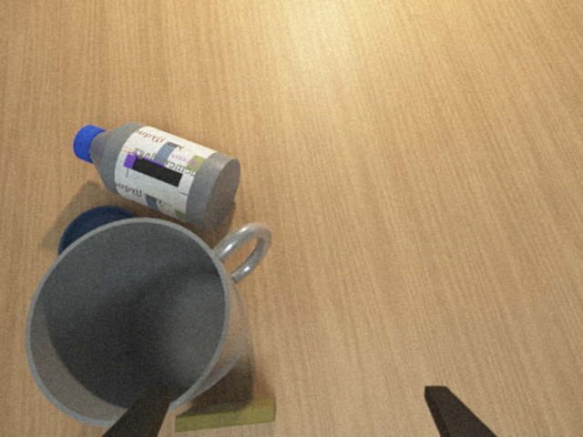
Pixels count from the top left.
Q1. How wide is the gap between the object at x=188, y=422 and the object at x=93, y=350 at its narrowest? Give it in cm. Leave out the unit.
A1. 1

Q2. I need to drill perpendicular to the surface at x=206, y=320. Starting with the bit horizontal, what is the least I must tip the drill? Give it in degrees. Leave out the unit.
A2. 90

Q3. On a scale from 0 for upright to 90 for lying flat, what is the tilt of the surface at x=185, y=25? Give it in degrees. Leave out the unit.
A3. 90

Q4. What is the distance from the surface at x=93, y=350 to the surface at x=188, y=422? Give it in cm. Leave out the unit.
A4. 7

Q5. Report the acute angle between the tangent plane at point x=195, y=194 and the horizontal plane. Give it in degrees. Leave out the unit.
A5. 30

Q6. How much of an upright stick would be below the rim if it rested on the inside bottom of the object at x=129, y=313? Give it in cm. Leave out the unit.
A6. 11

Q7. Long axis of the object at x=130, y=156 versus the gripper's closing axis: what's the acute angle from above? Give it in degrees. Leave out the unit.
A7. 23

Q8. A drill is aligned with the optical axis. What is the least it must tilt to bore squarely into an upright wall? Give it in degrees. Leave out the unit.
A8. 71

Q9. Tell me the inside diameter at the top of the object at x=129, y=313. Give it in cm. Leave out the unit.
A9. 9

